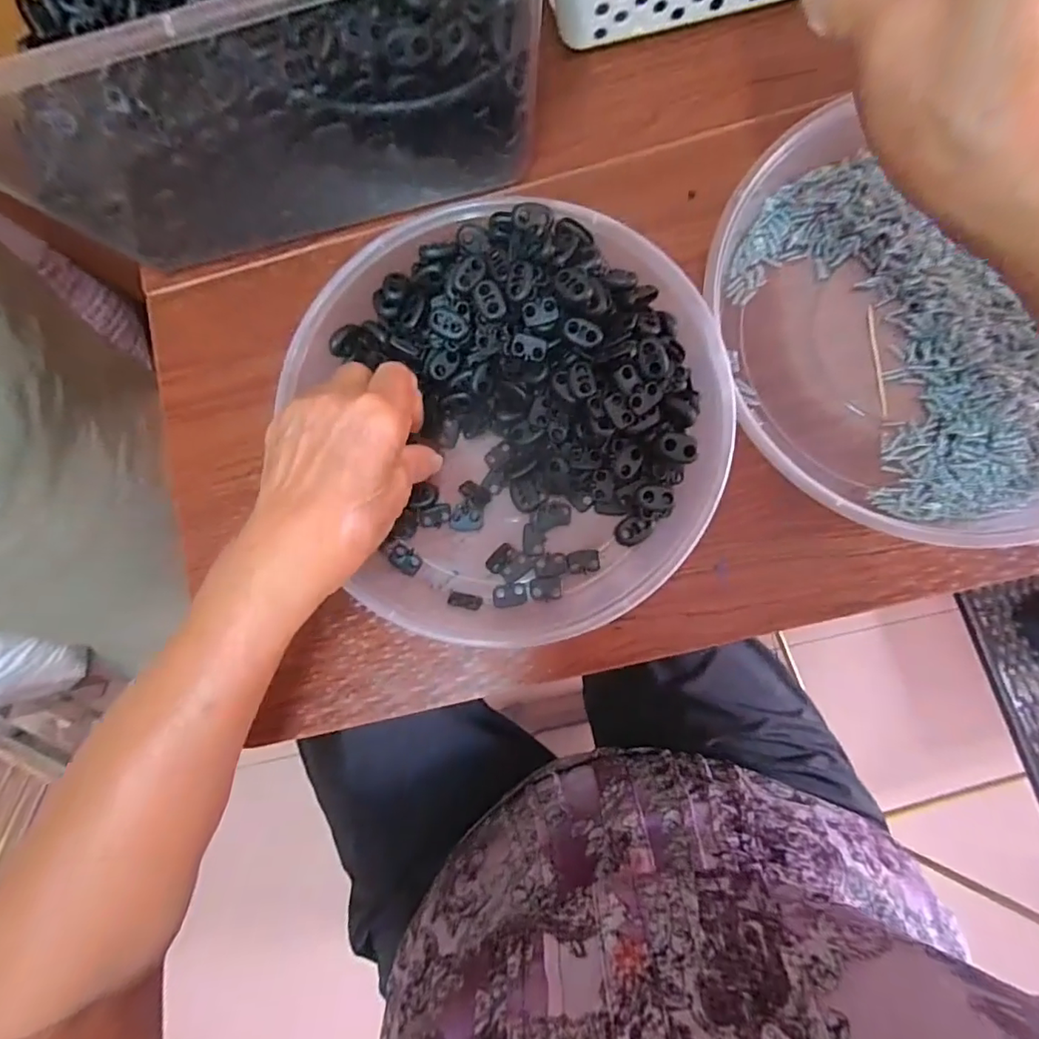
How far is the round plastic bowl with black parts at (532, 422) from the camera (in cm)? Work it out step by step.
Endpoints: (275, 411), (734, 411)
True size ≈ 24.4 cm
Size in the image = 734 - 275 = 459 px
Focal length ≈ 540 px
Depth = focal length * true size / size in the image = 540 * 24.4 / 459 = 28.7 cm
